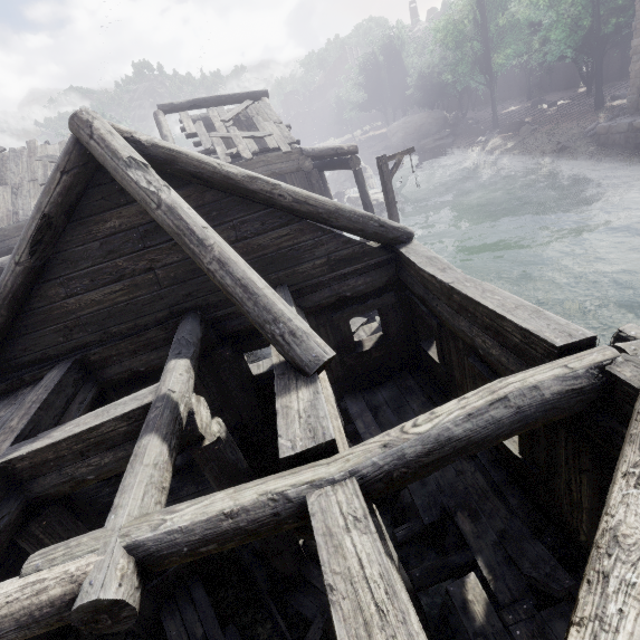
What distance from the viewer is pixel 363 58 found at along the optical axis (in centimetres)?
4985

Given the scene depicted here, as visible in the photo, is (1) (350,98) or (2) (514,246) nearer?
(2) (514,246)

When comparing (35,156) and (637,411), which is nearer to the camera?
(637,411)

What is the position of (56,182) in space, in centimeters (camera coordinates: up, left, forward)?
(195, 375, 518)

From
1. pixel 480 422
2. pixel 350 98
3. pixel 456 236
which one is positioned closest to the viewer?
pixel 480 422

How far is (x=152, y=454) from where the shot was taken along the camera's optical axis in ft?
11.2

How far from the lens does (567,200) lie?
20.2 metres

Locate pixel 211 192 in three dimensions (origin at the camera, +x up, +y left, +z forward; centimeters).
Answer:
(203, 173, 581)

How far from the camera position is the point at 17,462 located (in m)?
4.17

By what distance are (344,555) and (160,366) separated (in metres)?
5.62

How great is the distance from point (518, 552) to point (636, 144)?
86.8 ft

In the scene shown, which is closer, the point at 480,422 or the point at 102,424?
the point at 480,422

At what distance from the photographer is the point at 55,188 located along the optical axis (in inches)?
205

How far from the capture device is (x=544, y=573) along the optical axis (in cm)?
402

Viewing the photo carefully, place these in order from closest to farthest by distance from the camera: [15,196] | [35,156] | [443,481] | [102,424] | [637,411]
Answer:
[637,411]
[102,424]
[443,481]
[15,196]
[35,156]

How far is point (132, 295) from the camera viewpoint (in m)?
6.23

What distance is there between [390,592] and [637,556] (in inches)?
45.4

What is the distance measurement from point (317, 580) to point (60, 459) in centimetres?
465

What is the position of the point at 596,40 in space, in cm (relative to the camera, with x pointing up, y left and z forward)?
(1961, -1952, 2580)

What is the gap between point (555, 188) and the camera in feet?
72.0

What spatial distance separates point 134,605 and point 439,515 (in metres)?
4.22

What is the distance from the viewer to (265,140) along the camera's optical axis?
1463 cm

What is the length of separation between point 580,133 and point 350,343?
96.2ft
